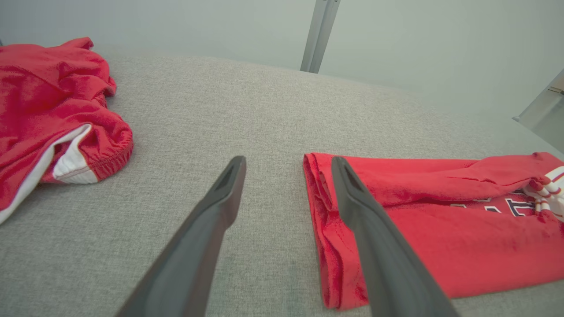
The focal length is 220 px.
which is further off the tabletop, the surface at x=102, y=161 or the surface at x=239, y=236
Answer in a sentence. The one that's higher is the surface at x=102, y=161.
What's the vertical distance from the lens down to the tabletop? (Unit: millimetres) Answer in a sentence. The lens's height over the tabletop is 168 millimetres.
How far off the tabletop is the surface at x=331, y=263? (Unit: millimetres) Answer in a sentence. Measured up from the tabletop, the surface at x=331, y=263 is at 16 millimetres.
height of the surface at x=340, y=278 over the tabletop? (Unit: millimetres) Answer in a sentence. Relative to the tabletop, the height of the surface at x=340, y=278 is 16 millimetres.
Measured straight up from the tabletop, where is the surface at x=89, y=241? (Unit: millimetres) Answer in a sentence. The surface at x=89, y=241 is 0 millimetres above the tabletop.
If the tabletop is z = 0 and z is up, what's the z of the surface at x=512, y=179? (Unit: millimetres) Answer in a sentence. The surface at x=512, y=179 is 30 millimetres above the tabletop.
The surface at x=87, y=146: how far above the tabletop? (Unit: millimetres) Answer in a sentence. Relative to the tabletop, the height of the surface at x=87, y=146 is 28 millimetres.
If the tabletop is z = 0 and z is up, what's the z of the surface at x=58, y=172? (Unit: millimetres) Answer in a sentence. Measured up from the tabletop, the surface at x=58, y=172 is at 20 millimetres.
